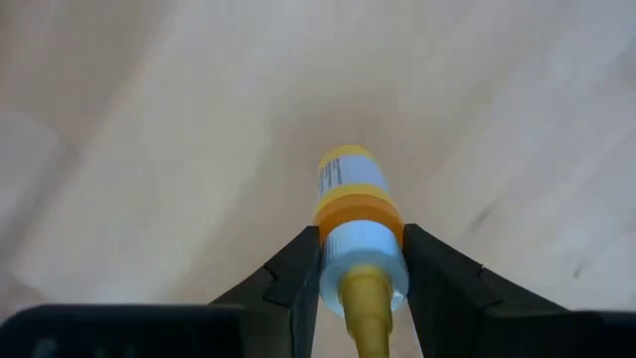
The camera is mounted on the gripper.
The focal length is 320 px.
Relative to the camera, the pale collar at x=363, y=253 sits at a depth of 0.08 meters.
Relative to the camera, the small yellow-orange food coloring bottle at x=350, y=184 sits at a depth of 0.11 meters.
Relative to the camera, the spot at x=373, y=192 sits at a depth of 0.10 meters.
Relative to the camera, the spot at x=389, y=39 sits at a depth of 0.20 meters.
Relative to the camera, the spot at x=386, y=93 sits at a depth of 0.20 meters.
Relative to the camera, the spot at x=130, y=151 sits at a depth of 0.20 meters.
